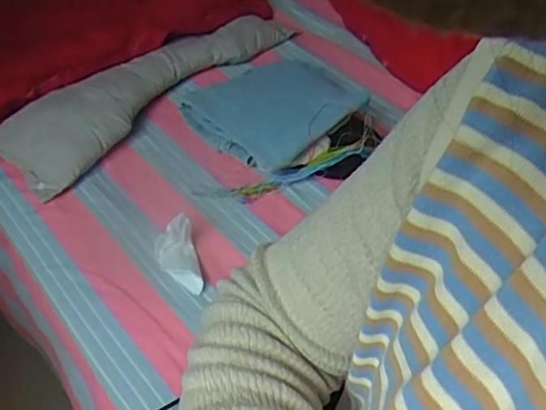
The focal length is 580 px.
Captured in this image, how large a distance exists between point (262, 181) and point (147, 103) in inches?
10.91

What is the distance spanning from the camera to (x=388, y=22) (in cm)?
111.2

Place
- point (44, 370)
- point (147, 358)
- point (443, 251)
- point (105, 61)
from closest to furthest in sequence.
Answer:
1. point (443, 251)
2. point (147, 358)
3. point (105, 61)
4. point (44, 370)

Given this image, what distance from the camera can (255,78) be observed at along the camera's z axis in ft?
3.265

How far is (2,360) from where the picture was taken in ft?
4.301

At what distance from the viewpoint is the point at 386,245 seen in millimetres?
304

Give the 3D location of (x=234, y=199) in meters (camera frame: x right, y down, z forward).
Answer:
(-0.057, -0.008, 0.862)

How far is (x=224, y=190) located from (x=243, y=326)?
535mm

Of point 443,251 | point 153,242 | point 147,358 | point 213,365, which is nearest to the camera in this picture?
point 443,251

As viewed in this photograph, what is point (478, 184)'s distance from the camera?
258 millimetres

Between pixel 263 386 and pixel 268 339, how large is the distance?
0.030 m

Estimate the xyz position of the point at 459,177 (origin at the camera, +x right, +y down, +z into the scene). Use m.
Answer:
(0.084, -0.013, 0.262)

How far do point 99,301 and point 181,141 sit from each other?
0.299 meters

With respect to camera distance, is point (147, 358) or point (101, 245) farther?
point (101, 245)

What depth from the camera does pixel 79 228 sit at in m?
0.810

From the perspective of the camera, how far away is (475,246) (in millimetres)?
259

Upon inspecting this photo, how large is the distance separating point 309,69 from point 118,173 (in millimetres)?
376

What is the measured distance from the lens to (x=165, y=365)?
691 mm

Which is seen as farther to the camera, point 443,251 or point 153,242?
point 153,242

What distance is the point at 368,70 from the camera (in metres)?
1.379

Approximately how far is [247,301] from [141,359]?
1.257 feet

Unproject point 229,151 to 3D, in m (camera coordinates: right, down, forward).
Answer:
(-0.068, -0.083, 0.916)

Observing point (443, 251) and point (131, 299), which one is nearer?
point (443, 251)
